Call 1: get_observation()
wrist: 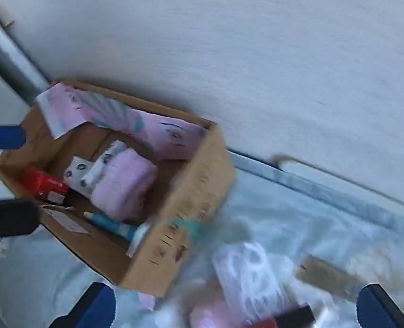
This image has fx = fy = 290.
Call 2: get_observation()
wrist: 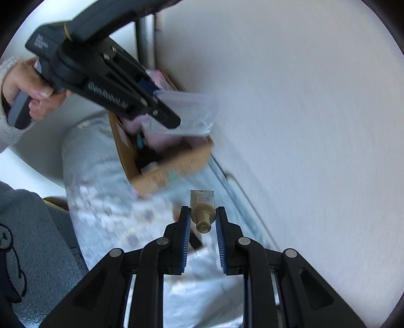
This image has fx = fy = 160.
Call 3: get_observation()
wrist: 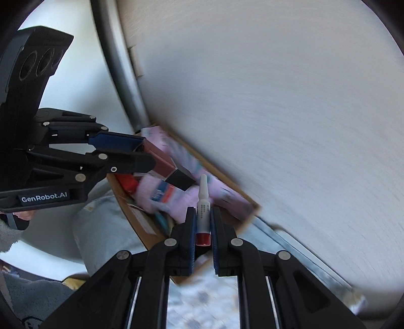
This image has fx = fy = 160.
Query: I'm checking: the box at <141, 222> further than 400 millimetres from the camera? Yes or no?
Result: no
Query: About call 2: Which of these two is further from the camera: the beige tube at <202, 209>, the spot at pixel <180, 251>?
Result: the beige tube at <202, 209>
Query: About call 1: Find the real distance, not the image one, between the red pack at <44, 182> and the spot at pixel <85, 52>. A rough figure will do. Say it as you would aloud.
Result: one hundred seventy-four millimetres
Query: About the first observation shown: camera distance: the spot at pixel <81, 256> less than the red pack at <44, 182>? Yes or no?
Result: yes
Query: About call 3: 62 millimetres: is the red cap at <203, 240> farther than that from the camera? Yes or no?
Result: yes
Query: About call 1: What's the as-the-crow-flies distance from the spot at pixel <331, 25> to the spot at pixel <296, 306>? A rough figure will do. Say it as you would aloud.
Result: two hundred forty-two millimetres
